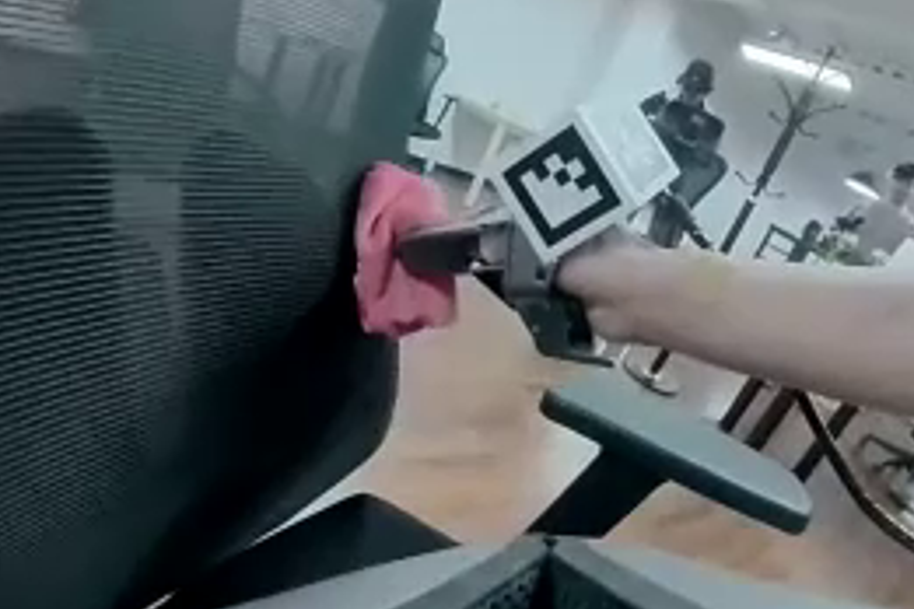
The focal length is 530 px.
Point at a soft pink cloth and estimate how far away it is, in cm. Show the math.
Location: (404, 201)
Edges: (395, 164), (409, 335)
Size in pixels = sqrt((409 - 395)^2 + (335 - 164)^2) = 172 px
Physical size ≈ 12.3 cm
Distance from the camera = focal length * physical size / size in pixels = 530 * 12.3 / 172 = 37.9 cm
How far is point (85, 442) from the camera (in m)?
0.196
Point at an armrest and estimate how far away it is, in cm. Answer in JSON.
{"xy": [646, 439], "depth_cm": 40.4}
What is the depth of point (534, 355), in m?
2.045
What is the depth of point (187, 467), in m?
0.253
